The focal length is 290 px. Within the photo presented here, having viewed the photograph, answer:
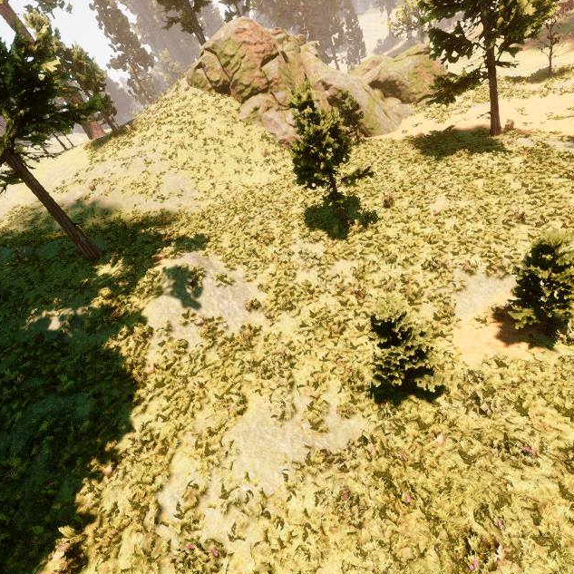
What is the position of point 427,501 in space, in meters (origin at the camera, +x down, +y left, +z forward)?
(4.41, -2.88, 5.97)

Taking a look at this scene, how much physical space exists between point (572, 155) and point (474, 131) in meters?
5.49

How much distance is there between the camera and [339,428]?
26.9 ft

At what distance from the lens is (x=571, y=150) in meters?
15.4

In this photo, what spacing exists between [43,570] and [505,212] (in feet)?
62.0

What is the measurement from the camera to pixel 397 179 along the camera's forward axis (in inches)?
637

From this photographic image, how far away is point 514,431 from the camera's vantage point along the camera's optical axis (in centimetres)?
684

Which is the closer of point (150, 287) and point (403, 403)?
point (403, 403)

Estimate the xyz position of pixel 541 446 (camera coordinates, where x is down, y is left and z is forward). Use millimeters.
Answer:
(3506, -5598, 6404)

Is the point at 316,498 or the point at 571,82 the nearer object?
the point at 316,498

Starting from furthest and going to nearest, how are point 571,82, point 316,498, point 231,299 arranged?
point 571,82
point 231,299
point 316,498

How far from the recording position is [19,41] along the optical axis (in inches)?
456

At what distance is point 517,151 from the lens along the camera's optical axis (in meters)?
15.5

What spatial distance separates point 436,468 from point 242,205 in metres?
15.2

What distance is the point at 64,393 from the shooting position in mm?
9434

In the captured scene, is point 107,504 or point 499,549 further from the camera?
point 107,504

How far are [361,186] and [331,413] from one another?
12.8 m

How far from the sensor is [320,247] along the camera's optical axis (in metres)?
13.7

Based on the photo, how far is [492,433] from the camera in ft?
22.6

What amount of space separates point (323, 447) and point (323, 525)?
5.56ft

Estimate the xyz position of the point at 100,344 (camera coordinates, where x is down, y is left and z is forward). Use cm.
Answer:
(219, 717, 1108)

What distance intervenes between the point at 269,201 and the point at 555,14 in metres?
53.7

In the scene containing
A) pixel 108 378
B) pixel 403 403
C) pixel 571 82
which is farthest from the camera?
pixel 571 82
